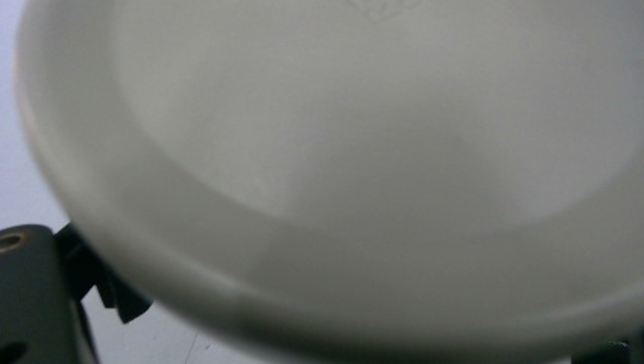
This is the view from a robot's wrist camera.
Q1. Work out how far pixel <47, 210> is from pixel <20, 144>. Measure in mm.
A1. ~63 mm

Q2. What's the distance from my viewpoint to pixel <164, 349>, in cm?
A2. I'd say 17.8 cm.

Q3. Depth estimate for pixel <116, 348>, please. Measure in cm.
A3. Estimated at 17.9 cm.

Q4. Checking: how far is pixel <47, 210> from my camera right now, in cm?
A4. About 21.3 cm.

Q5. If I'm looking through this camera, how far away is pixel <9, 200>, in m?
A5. Roughly 0.217 m.

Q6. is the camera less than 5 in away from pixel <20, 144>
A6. No

